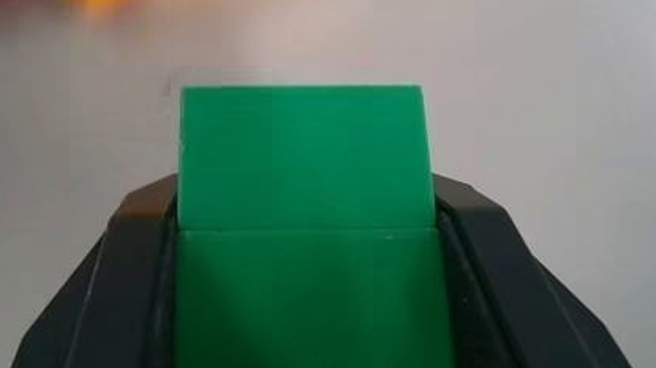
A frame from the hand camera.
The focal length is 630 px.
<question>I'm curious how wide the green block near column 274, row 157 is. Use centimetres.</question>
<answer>1.9</answer>
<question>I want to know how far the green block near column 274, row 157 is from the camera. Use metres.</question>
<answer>0.080</answer>
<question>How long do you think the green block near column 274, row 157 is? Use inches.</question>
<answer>1.3</answer>
